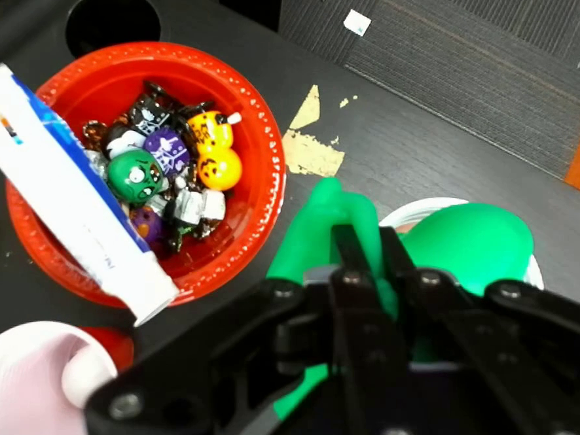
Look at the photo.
**What's the as-the-crow-flies distance from the green toy at (135,173) to the orange ball at (219,163)? (in cm) Format: JSON**
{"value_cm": 5.8}

**Determine whether the orange ball at (219,163) is narrower than 1.2 cm. Format: JSON**
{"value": false}

**i need the depth for the red bowl
(in cm) Format: JSON**
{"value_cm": 32.5}

